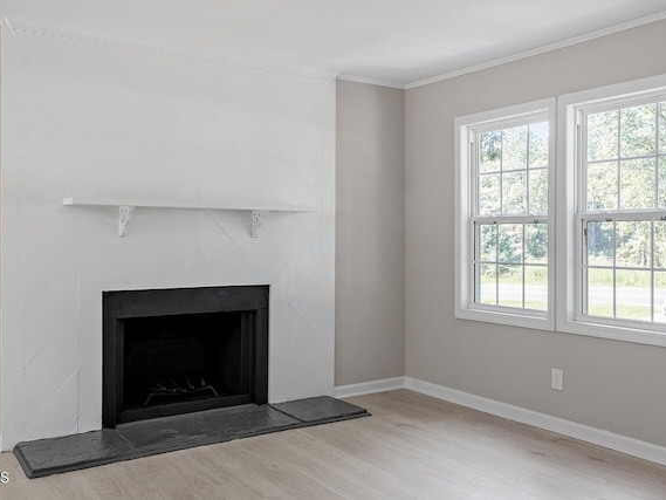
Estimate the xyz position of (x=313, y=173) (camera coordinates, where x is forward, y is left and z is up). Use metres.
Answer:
(4.99, 0.15, 0.57)

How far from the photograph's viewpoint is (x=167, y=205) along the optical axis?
4111mm

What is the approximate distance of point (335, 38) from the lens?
13.6 feet

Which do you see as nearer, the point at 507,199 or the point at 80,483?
the point at 80,483

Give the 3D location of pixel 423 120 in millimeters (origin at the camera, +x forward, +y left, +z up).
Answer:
(5278, -714, 1029)

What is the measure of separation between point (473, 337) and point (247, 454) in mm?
1914

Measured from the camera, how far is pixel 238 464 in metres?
3.66

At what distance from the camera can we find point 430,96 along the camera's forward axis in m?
5.21

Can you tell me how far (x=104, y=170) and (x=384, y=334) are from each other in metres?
2.49

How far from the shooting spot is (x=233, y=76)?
4.62m

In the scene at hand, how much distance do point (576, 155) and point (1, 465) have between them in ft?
12.4

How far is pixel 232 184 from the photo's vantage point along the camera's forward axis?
4626mm

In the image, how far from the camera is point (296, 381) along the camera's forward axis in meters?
4.91

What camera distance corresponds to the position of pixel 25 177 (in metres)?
3.90

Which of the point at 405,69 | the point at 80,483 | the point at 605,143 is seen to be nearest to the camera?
the point at 80,483

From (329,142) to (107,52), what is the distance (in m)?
1.69

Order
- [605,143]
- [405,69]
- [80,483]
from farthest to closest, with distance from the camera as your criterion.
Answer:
[405,69], [605,143], [80,483]

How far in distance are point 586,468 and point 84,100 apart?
11.8 feet

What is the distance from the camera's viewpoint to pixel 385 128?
17.6 ft

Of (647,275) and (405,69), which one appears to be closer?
(647,275)

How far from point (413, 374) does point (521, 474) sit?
1.96m

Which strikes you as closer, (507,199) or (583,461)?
(583,461)

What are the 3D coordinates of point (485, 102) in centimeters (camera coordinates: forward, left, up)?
(475, -109, 105)
